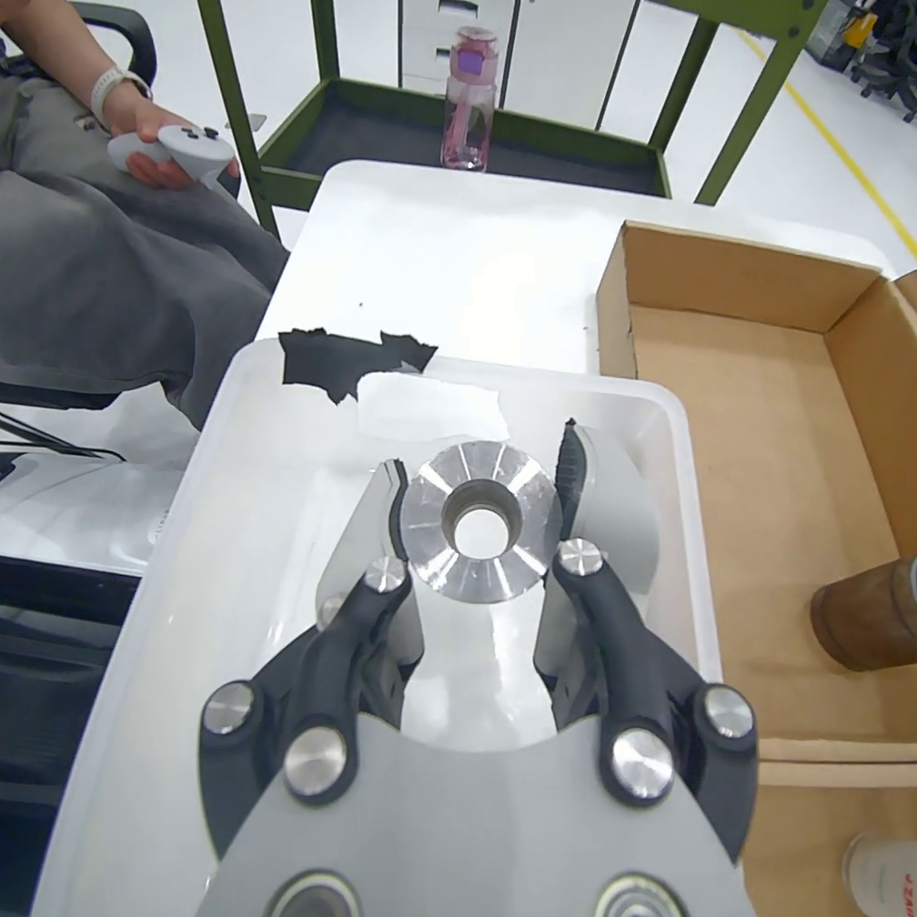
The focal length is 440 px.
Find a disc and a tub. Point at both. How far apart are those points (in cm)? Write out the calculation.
Disc: at (518, 491), depth ≈ 11.3 cm
Tub: at (549, 390), depth ≈ 19.5 cm
Offset across the image ≈ 4.3 cm
Depth offset = 19.5 - 11.3 = 8.2 cm
Total distance = √(offset across the image² + depth offset²) = √(4.3² + 8.2²) = 9.3 cm
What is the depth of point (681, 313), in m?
0.358
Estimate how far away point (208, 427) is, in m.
0.166
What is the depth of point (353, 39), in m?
1.962
